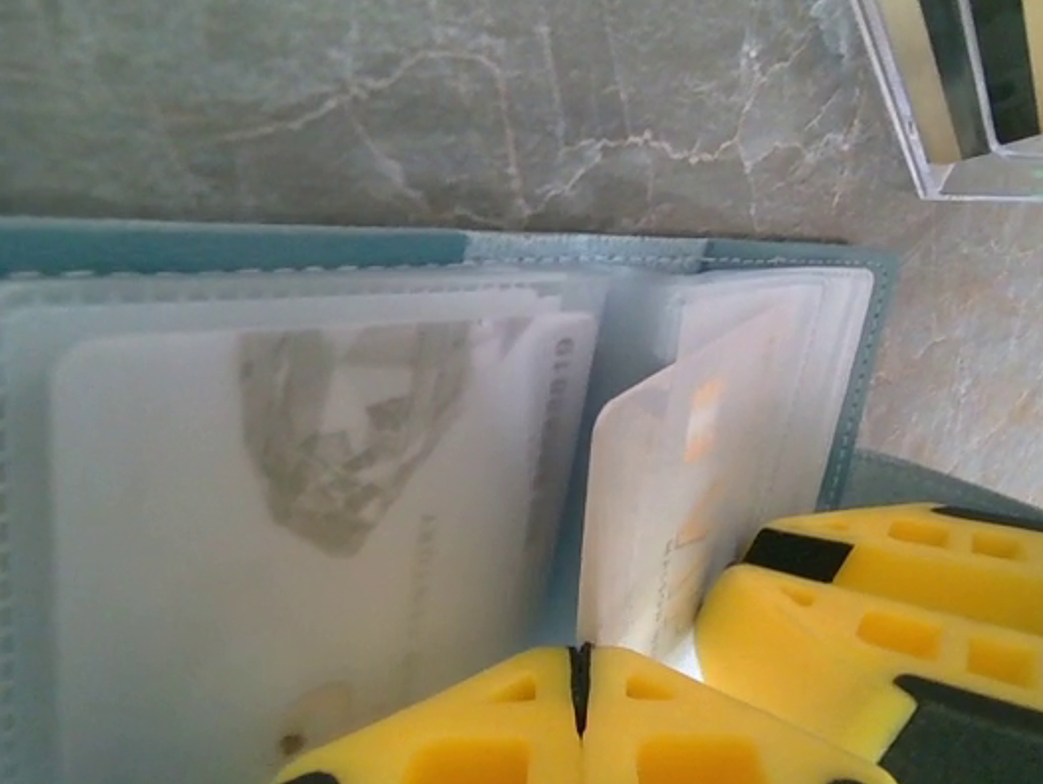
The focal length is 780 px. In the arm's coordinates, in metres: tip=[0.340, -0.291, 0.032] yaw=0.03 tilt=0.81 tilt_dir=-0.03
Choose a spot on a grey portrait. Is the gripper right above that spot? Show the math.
Grey portrait: pixel (340, 439)
Spot straight below the gripper: (512, 639)
Error right in the picture ~ -0.019 m
Error up in the picture ~ 0.039 m
Picture right, in the arm's axes = (cos(yaw), sin(yaw)) = (cos(0.03), sin(0.03)) = (1.000, 0.030)
Picture up, in the arm's axes = (-sin(yaw), cos(yaw)) = (-0.030, 1.000)
Move = error right * picture right + error up * picture up = -0.019 * (1.000, 0.030) + 0.039 * (-0.030, 1.000) = (-0.020, 0.038) m
Target = tip + move = (0.340, -0.291) + (-0.020, 0.038) = (0.320, -0.253) m
Distance to move = sqrt((-0.020)**2 + 0.038**2) = 0.043 m
Lined up (within 0.02 m)? 0.043 >= 0.02, so no
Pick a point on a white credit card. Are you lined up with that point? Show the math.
White credit card: pixel (659, 499)
Spot straight below the gripper: (512, 639)
Error right in the picture ~ 0.021 m
Error up in the picture ~ 0.013 m
Picture right, in the arm's axes = (cos(yaw), sin(yaw)) = (cos(0.03), sin(0.03)) = (1.000, 0.030)
Picture up, in the arm's axes = (-sin(yaw), cos(yaw)) = (-0.030, 1.000)
Move = error right * picture right + error up * picture up = 0.021 * (1.000, 0.030) + 0.013 * (-0.030, 1.000) = (0.021, 0.014) m
Target = tip + move = (0.340, -0.291) + (0.021, 0.014) = (0.361, -0.277) m
Distance to move = sqrt(0.021**2 + 0.014**2) = 0.025 m
Lined up (within 0.02 m)? 0.025 >= 0.02, so no
